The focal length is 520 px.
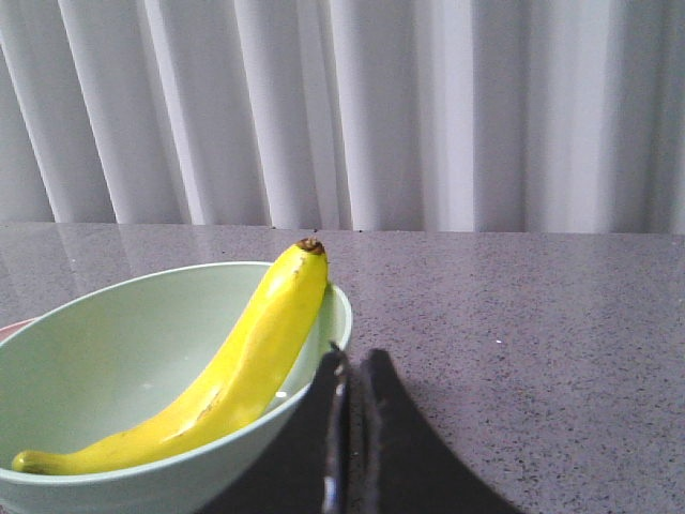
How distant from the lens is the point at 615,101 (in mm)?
552

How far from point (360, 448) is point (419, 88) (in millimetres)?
588

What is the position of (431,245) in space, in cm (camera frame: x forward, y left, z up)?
(62.3, -10.1, 0.0)

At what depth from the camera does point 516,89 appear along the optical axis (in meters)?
0.597

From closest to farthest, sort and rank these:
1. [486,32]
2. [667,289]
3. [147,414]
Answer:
[147,414]
[667,289]
[486,32]

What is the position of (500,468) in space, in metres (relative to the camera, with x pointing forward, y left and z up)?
(0.295, -0.086, -0.124)

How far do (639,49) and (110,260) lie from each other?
0.661 meters

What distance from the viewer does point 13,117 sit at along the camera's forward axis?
0.874 metres

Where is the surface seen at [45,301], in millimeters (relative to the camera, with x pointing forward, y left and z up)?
(591, 337, -62)

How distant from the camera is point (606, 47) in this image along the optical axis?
0.535 metres

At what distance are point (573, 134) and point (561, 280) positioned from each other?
0.182m

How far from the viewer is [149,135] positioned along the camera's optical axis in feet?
2.651

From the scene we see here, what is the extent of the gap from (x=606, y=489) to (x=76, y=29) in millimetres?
822

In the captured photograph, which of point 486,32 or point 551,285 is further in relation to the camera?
point 486,32

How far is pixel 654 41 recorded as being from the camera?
0.533 metres

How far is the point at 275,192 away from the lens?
29.26 inches

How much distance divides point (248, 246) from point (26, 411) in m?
0.411

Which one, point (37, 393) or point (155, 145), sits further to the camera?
point (155, 145)

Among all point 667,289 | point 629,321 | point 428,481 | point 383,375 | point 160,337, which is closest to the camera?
point 428,481

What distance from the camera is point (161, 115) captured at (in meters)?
0.795

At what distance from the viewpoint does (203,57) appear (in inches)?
27.93

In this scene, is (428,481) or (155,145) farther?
(155,145)

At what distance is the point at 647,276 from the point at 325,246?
34.8 centimetres
